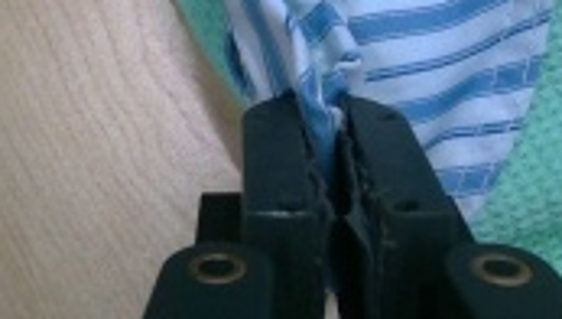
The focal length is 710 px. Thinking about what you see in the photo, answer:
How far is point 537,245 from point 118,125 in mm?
71

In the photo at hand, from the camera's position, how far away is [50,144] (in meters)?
0.122

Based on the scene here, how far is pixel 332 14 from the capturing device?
0.098m

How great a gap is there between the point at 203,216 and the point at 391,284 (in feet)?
0.077

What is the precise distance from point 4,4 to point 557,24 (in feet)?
0.315

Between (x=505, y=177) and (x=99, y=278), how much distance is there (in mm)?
66

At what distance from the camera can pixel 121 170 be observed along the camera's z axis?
0.123 metres

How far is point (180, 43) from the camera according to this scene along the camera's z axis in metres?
0.131

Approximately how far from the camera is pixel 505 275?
2.82 inches

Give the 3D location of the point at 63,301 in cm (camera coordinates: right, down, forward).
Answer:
(-3.6, 2.3, 11.6)

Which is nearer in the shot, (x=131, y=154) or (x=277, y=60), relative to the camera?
(x=277, y=60)

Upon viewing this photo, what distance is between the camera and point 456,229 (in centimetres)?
7.5

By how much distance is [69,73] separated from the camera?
0.414ft

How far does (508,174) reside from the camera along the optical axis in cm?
10.1

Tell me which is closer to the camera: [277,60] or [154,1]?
[277,60]

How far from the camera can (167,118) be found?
12.6cm

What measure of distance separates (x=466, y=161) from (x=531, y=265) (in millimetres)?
31

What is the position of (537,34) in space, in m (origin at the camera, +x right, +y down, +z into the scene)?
(0.036, -0.018, 0.100)

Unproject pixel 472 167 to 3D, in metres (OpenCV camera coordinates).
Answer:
(0.027, 0.001, 0.100)
